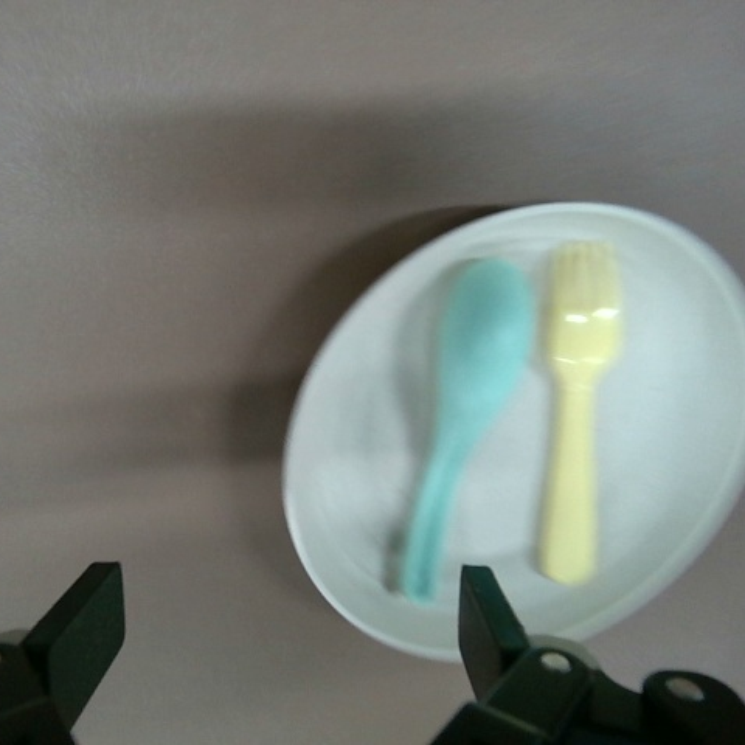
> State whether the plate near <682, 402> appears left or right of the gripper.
Right
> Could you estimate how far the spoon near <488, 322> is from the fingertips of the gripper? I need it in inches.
4.7 inches
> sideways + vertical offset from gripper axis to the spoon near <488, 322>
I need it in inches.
Right 2.7 inches and up 3.1 inches
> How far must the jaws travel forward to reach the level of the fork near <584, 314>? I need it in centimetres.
7.3 centimetres
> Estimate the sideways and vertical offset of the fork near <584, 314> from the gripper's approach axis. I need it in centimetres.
Right 10.8 centimetres and up 8.1 centimetres
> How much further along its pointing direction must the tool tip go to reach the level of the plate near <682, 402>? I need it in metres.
0.106 metres
